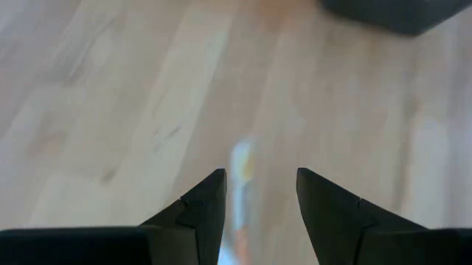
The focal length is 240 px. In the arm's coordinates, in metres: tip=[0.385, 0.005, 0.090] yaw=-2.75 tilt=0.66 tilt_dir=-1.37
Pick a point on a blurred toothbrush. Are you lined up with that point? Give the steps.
Blurred toothbrush: at (241, 160)
Where the gripper would land if lowered straight down: (234, 190)
Error right in the picture: about 0.006 m
Error up in the picture: about 0.025 m
Picture right, in the arm's axes = (cos(yaw), sin(yaw)) = (cos(-2.75), sin(-2.75)) = (-0.924, -0.382)
Picture up, in the arm's axes = (-sin(yaw), cos(yaw)) = (0.382, -0.924)
Move = error right * picture right + error up * picture up = 0.006 * (-0.924, -0.382) + 0.025 * (0.382, -0.924) = (0.004, -0.025) m
Target = tip + move = (0.385, 0.005) + (0.004, -0.025) = (0.389, -0.020) m
Distance to move = sqrt(0.004^2 + (-0.025)^2) = 0.025 m
Lined up (within 0.02 m)? 0.025 >= 0.02, so no
